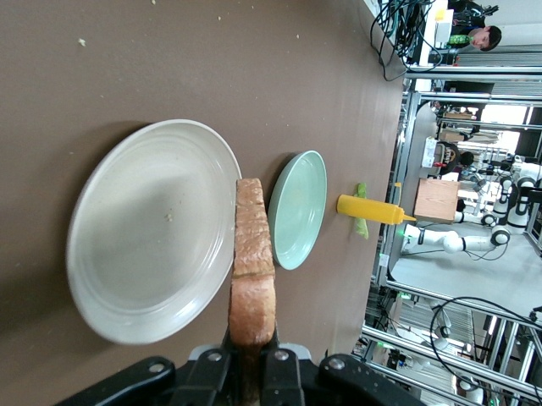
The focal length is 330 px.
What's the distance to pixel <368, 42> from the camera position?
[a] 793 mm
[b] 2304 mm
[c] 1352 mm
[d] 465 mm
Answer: [a] 793 mm
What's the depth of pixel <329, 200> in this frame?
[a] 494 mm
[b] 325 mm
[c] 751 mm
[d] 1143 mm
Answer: [c] 751 mm
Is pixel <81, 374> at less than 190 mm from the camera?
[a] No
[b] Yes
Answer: [a] No
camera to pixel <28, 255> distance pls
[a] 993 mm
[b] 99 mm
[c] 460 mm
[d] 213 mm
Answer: [d] 213 mm
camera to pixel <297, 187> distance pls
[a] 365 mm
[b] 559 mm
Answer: [b] 559 mm
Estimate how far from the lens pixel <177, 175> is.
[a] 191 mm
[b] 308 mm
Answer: [b] 308 mm
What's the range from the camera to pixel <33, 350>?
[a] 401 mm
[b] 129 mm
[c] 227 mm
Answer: [c] 227 mm
